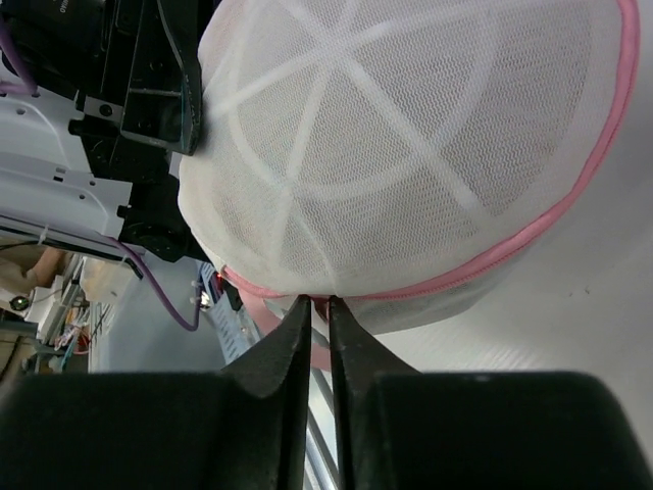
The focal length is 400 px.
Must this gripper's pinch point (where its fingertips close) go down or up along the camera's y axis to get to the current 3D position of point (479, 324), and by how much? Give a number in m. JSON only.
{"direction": "down", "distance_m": 0.031}

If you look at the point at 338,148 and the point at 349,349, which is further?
the point at 338,148

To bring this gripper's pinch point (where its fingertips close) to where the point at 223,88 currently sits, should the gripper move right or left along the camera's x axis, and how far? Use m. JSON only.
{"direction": "left", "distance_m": 0.036}

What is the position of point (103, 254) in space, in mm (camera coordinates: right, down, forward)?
(-440, 17, 787)

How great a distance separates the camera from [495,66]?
108 millimetres

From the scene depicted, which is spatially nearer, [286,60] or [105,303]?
[286,60]

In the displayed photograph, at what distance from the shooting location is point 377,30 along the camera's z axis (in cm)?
11.6

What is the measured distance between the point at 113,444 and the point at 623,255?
253 mm

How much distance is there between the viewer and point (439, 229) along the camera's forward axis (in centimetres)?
11.9

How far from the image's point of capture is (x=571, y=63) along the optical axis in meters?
0.109

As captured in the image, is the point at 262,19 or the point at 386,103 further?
the point at 262,19

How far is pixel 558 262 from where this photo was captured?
23.5cm

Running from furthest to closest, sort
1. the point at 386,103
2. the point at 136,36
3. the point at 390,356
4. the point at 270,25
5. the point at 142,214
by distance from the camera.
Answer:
1. the point at 142,214
2. the point at 136,36
3. the point at 270,25
4. the point at 386,103
5. the point at 390,356

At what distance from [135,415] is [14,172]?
17.33 inches

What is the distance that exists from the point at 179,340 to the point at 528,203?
1.861 feet

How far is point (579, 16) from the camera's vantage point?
0.355 feet

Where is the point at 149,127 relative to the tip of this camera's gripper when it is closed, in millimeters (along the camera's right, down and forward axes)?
(-84, -79, 46)

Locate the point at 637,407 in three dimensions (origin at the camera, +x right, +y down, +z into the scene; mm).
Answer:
(151, 78, 190)

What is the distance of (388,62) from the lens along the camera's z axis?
0.375 feet

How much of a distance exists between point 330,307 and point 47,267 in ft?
5.503

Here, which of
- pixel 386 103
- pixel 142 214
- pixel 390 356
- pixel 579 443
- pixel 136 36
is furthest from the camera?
pixel 142 214

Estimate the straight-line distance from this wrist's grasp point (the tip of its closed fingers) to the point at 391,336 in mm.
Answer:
177

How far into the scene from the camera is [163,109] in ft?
0.617

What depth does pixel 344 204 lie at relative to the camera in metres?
0.124

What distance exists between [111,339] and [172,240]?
0.516 m

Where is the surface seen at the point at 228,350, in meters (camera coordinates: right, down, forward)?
(-0.115, 0.125, 0.476)

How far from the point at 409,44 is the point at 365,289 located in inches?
2.96
